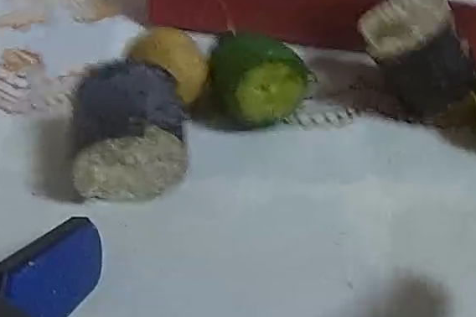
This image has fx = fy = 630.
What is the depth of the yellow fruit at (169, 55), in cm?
21.8
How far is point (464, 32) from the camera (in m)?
0.251
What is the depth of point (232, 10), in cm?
24.8
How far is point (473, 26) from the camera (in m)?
0.249
